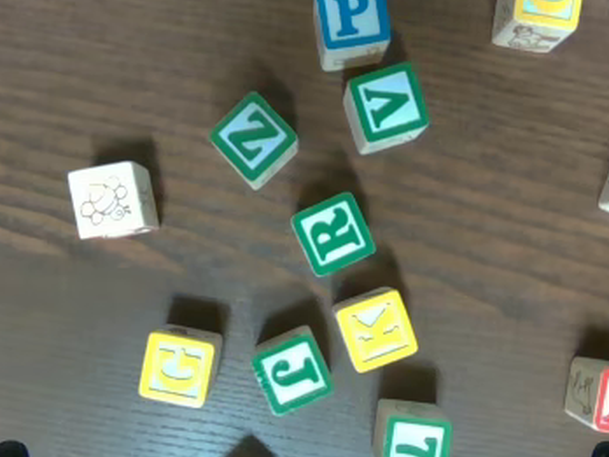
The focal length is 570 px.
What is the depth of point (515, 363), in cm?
28.8
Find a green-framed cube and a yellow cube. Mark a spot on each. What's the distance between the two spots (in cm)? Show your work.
Green-framed cube: pixel (254, 137), depth ~ 25.2 cm
Yellow cube: pixel (371, 316), depth ~ 25.6 cm
Offset in the image plane ~ 9.5 cm
Depth offset = 25.6 - 25.2 = 0.4 cm
Distance = sqrt(offset in the image plane**2 + depth offset**2) = sqrt(9.5**2 + 0.4**2) = 9.5 cm
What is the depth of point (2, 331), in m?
0.28
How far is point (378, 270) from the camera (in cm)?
28.5
